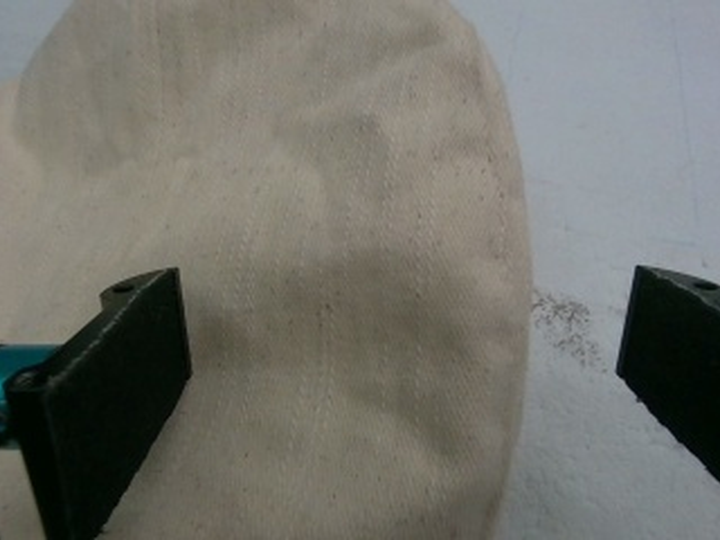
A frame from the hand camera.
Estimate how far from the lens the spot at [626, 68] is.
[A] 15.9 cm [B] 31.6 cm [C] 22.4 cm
[C]
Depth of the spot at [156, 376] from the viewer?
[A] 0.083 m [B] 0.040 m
[A]
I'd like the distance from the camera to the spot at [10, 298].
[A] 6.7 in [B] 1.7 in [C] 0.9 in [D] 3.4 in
[A]
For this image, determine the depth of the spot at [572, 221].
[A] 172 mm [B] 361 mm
[A]
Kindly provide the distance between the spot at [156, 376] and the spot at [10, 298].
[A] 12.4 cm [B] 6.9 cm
[A]
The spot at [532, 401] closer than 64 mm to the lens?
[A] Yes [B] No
[B]
